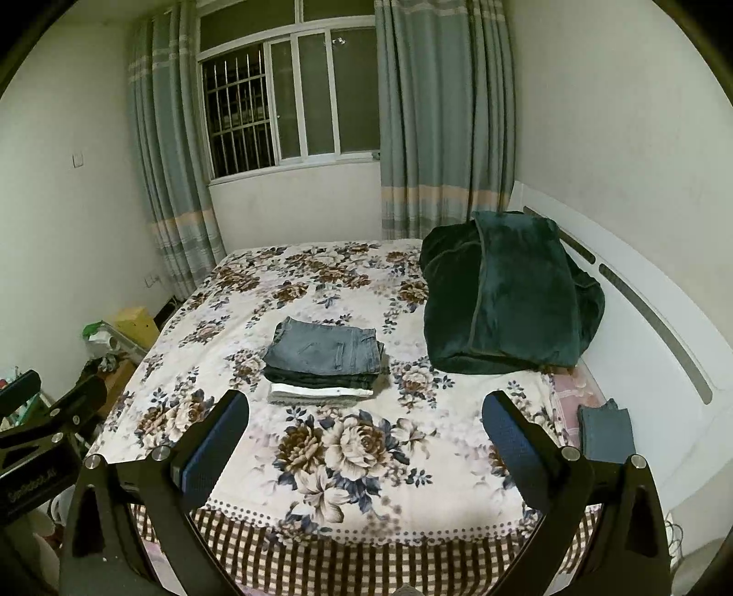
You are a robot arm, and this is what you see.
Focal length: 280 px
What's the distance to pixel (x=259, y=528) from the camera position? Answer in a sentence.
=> I'd estimate 49 cm.
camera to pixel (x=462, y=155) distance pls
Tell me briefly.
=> Depth: 153 cm.
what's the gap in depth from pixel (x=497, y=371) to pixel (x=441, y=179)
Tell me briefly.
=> Something like 79 cm.
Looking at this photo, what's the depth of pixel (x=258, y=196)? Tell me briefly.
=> 183 cm.
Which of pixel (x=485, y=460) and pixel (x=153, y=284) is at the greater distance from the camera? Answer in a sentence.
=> That's pixel (x=153, y=284).
